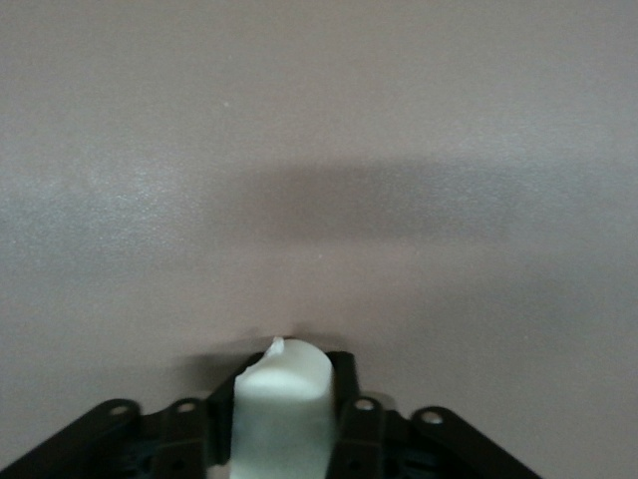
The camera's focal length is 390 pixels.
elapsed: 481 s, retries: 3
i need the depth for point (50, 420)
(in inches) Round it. 6
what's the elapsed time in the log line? The elapsed time is 481 s.
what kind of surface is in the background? It's a plain, greyish surface with a slight sheen.
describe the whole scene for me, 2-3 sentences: Two black gripper fingers come in from the bottom of the frame, with a pale, rounded object between them that has a small pointed bit on top. Behind them is a plain greyish surface with soft shadows and a hazy band of reflected light. The rest of the view is empty.
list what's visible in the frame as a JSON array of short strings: ["black gripper fingers", "whitish object with a rounded top", "plain grey surface"]
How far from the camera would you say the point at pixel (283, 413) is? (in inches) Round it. 5
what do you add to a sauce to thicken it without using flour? a cornstarch slurry
